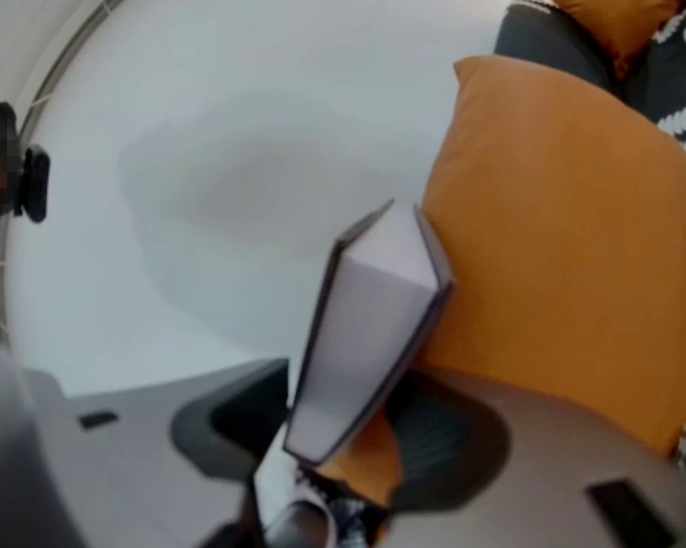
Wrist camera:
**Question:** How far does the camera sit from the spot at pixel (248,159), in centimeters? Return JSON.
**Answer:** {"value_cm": 30.0}

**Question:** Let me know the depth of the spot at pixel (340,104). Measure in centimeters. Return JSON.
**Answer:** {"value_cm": 28.9}

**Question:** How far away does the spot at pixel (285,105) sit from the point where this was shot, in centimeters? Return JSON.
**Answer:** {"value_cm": 29.0}

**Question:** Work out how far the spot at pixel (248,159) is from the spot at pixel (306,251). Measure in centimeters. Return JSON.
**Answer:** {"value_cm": 18.7}

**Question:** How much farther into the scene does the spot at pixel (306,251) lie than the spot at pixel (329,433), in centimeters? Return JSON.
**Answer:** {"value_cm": 22.3}

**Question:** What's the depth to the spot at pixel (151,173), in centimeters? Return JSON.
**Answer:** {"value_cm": 30.2}

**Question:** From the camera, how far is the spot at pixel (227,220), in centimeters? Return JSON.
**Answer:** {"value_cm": 31.0}

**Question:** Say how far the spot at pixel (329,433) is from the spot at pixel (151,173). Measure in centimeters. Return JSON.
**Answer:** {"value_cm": 52.2}

